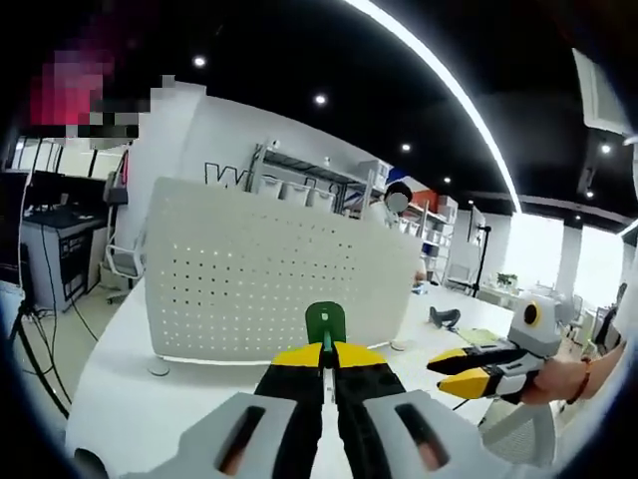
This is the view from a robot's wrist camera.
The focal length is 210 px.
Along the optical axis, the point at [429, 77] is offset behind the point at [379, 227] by 43.2in.
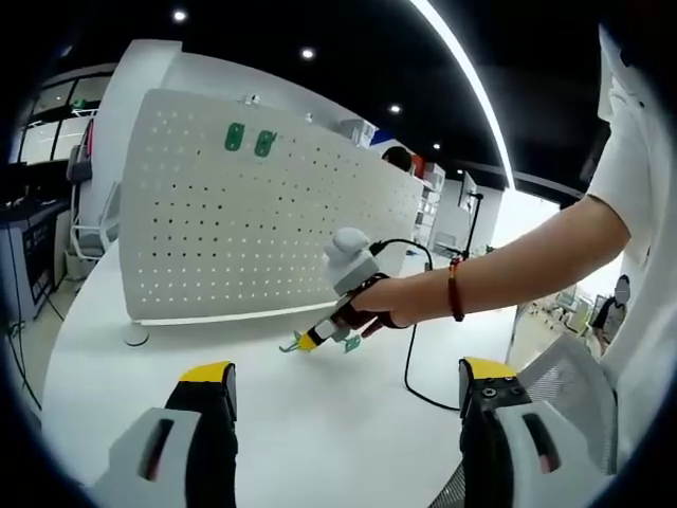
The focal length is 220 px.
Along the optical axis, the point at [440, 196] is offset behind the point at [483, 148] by 59.6in.
